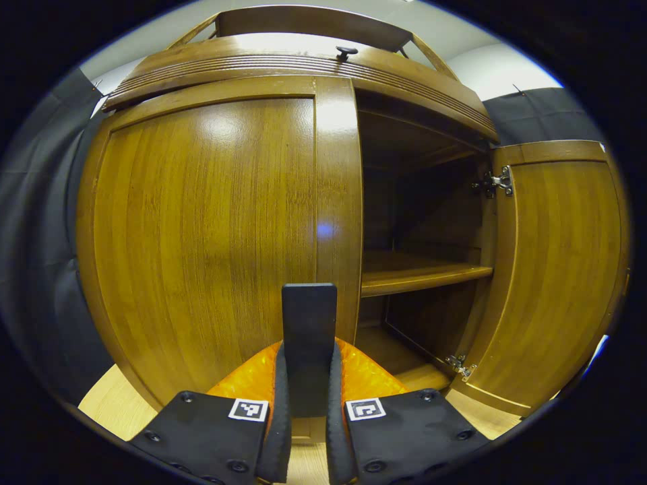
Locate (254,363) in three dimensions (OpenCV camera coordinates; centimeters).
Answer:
(-3.7, 7.7, 9.9)

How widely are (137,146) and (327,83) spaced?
0.622 feet

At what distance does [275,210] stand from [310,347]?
0.112 m

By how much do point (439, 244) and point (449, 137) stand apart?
0.238m

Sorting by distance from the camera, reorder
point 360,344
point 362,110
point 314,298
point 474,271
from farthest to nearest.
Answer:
1. point 360,344
2. point 474,271
3. point 362,110
4. point 314,298

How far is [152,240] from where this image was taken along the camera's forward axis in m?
0.141

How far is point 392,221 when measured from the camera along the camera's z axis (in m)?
0.557

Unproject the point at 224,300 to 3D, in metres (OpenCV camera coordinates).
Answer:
(-0.081, 0.055, 0.158)

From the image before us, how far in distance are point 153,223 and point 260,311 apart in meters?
0.126

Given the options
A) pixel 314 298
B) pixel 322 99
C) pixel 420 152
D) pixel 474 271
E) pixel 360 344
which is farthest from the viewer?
pixel 360 344

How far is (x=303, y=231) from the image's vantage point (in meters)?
0.163

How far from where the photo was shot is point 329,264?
0.165 metres

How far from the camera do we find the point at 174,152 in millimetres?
136

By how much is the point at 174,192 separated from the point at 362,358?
0.193 m

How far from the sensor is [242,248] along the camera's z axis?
0.516ft

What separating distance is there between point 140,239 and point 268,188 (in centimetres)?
12.6

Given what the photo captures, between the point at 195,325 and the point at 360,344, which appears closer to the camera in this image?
the point at 195,325

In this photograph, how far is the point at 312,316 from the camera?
117 millimetres

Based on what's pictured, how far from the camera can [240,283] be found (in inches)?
6.27

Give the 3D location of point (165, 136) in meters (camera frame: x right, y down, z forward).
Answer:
(-0.137, -0.109, 0.131)

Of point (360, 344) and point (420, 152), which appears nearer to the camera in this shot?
point (420, 152)

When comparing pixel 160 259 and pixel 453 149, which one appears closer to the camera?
pixel 160 259

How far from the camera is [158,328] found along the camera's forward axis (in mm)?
147
